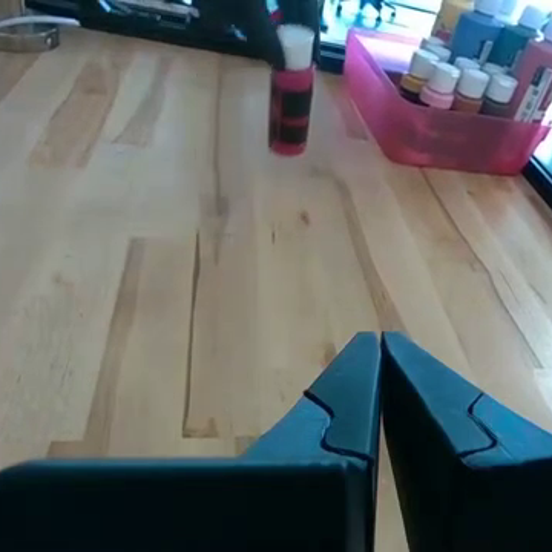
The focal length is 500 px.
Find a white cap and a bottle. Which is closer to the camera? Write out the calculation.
White cap: at (295, 36), depth ≈ 35.6 cm
Bottle: at (473, 83), depth ≈ 49.6 cm
Depths: 35.6 < 49.6
Closer: white cap
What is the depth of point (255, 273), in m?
0.344
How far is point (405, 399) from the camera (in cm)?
8.2
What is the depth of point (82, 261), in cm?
31.5
